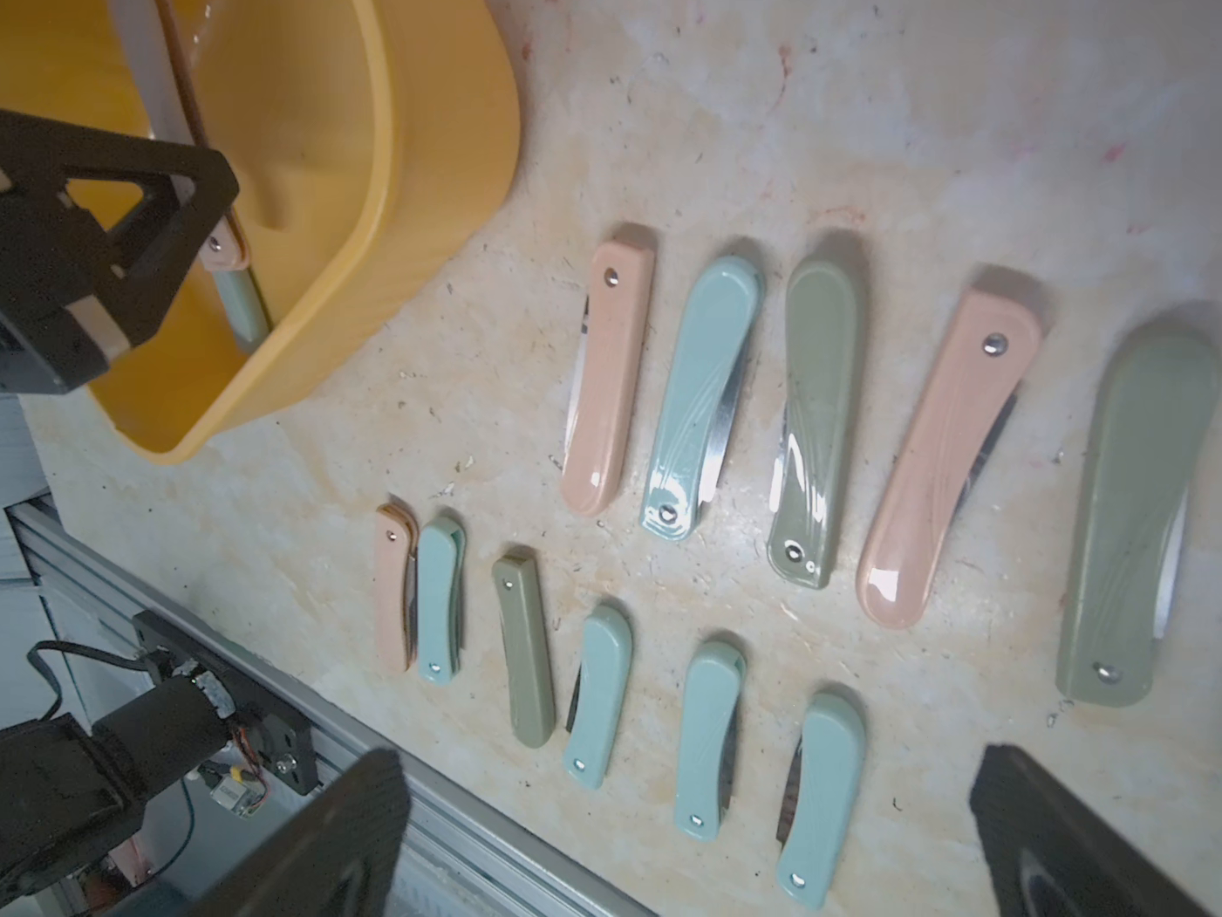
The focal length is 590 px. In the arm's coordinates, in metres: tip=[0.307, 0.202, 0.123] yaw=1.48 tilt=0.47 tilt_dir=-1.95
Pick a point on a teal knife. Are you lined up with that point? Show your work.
Teal knife: at (704, 384)
Where the gripper would land: (848, 489)
Error right in the picture ≈ -0.049 m
Error up in the picture ≈ 0.028 m
Picture right, in the arm's axes = (cos(yaw), sin(yaw)) = (cos(1.48), sin(1.48)) = (0.091, 0.996)
Picture up, in the arm's axes = (-sin(yaw), cos(yaw)) = (-0.996, 0.091)
Move = error right × picture right + error up × picture up = -0.049 × (0.091, 0.996) + 0.028 × (-0.996, 0.091) = (-0.032, -0.046) m
Target = tip + move = (0.307, 0.202) + (-0.032, -0.046) = (0.275, 0.156) m
Distance to move = √((-0.032)² + (-0.046)²) = 0.056 m
Lined up (within 0.02 m)? 0.056 ≥ 0.02, so no
